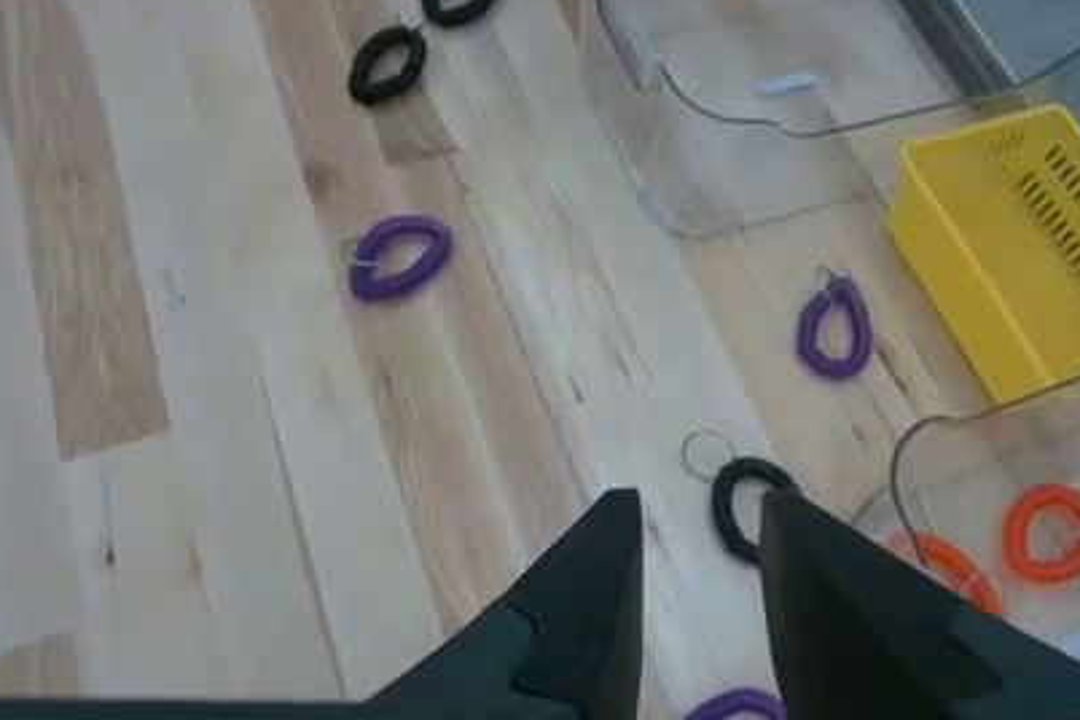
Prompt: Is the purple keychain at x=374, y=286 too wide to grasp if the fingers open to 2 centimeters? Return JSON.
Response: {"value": true}

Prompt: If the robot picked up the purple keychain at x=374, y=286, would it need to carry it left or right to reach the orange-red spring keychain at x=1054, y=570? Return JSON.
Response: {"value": "right"}

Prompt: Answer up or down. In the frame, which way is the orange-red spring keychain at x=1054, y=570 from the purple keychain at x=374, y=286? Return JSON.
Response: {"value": "down"}

